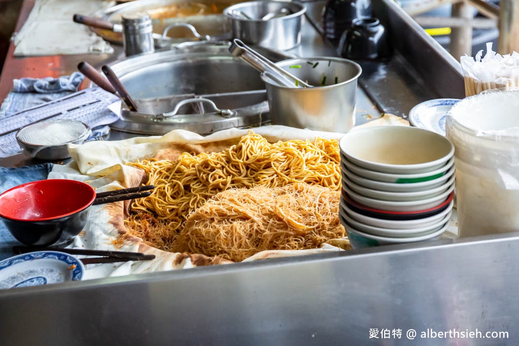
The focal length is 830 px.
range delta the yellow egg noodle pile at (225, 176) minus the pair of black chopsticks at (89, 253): 18.6cm
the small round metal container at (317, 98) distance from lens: 121.8cm
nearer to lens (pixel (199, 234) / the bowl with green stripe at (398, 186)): The bowl with green stripe at (398, 186)
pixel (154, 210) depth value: 116.7cm
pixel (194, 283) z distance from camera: 88.7cm
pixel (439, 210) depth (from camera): 90.9cm
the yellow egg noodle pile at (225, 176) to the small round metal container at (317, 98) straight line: 18.2cm
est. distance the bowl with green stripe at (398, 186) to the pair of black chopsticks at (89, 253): 37.4cm
